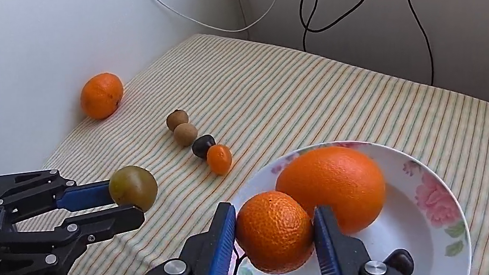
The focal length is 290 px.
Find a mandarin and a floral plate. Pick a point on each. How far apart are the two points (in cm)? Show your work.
Mandarin: pixel (275, 233), depth: about 11.0 cm
Floral plate: pixel (454, 218), depth: about 17.2 cm
Gap in the image plane: about 13.0 cm
Depth gap = 17.2 - 11.0 = 6.2 cm
Straight-line distance = sqrt(gap in the image plane^2 + depth gap^2) = sqrt(13.0^2 + 6.2^2) = 14.4 cm
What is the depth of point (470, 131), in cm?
25.2
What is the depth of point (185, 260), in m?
0.084
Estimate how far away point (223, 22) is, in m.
0.582
